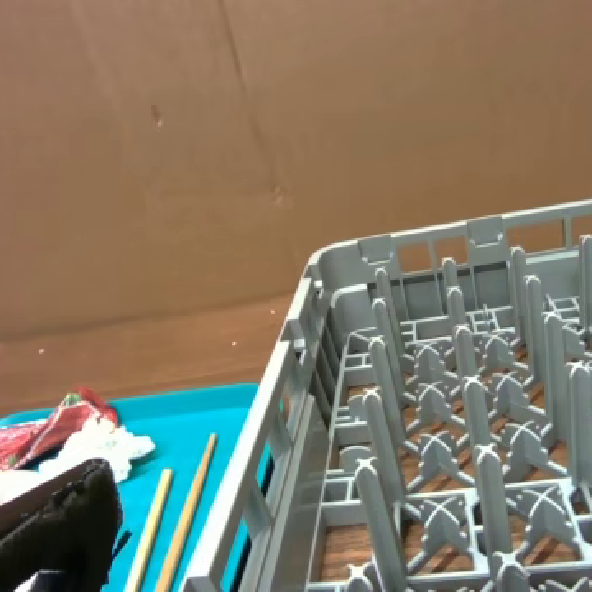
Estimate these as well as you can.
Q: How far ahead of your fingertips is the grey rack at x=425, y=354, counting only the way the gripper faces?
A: 285 millimetres
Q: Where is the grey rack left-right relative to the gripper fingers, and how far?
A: right: 40 millimetres
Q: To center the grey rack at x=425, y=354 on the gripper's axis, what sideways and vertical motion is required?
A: right: 40 millimetres and down: 143 millimetres
